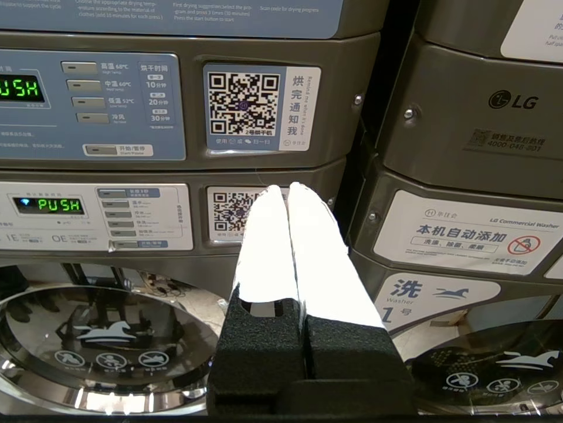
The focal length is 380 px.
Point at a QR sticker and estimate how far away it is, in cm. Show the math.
Pixel: (243, 93)
Edges: (208, 103), (278, 104)
Size in pixels = √((278 − 208)² + (104 − 103)²) = 70 px
Actual size ≈ 6.1 cm
Distance = focal length × actual size ÷ size in pixels = 380 × 6.1 ÷ 70 = 33.1 cm
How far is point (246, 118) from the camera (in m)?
0.347
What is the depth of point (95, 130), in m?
0.342
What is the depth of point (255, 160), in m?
0.381
